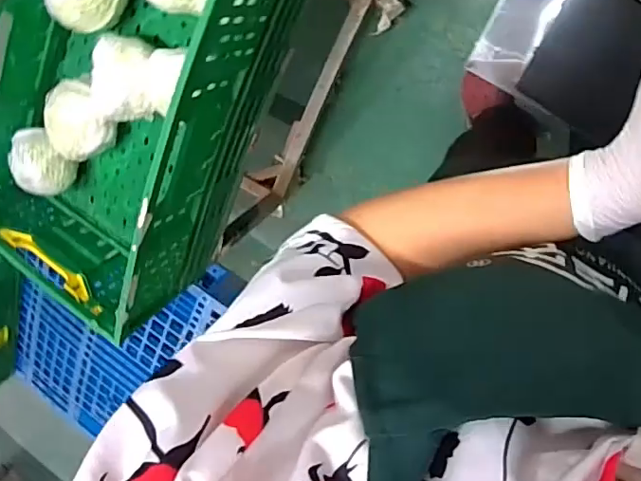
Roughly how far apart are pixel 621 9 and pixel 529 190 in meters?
0.232

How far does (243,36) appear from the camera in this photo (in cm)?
70.1

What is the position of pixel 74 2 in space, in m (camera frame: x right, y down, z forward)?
(-0.377, -0.331, 0.759)

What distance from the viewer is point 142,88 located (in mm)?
808

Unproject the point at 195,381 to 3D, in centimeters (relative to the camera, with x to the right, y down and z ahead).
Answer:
(-5.0, 5.6, 22.5)

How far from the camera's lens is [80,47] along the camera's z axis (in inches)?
36.11

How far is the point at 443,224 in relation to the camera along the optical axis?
338 millimetres

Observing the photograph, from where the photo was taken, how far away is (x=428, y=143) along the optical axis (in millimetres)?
1317

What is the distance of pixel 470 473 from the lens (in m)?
0.192

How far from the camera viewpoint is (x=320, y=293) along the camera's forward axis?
0.304 m

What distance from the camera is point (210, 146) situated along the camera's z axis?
0.805m

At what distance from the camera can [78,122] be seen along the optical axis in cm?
83.6

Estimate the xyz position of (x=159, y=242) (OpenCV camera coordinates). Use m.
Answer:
(-0.232, 0.007, 0.818)
